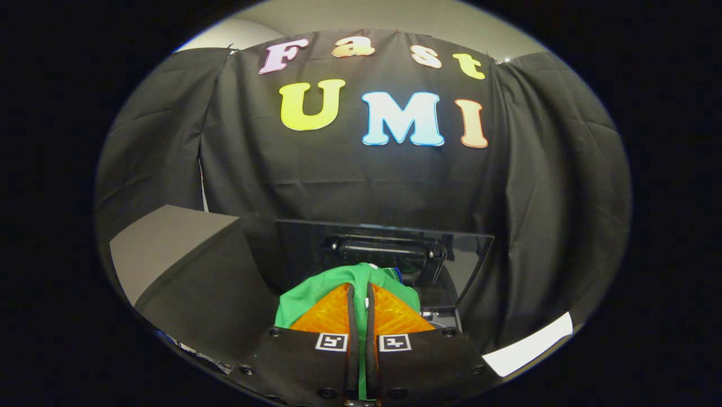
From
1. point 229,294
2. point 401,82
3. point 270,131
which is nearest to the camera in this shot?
point 229,294

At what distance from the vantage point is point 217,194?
2.548ft

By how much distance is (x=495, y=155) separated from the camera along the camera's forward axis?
0.739 m

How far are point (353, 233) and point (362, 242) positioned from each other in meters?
0.020

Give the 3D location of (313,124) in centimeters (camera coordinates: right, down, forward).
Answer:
(-22.2, -42.0, 76.6)

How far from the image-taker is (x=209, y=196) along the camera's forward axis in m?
0.764

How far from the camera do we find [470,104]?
26.93 inches

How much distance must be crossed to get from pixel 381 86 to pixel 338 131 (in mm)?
331

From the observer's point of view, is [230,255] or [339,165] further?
[339,165]

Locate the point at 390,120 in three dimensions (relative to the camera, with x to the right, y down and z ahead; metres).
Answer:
(0.126, -0.420, 0.728)

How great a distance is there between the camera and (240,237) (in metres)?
0.304

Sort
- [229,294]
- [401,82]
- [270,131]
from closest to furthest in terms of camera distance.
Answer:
[229,294]
[401,82]
[270,131]

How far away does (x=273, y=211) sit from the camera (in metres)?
0.862

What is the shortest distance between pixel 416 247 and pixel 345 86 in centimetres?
86.0

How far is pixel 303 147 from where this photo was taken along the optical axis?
789mm

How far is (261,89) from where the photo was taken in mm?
679

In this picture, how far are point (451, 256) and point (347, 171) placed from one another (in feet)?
2.094

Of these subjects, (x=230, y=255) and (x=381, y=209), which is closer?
(x=230, y=255)

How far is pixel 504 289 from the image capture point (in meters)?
0.594

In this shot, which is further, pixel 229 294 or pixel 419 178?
pixel 419 178

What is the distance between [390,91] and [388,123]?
19.6cm

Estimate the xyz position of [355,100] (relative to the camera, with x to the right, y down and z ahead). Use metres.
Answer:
(-0.026, -0.544, 0.726)

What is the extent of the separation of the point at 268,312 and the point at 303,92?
3.321 ft
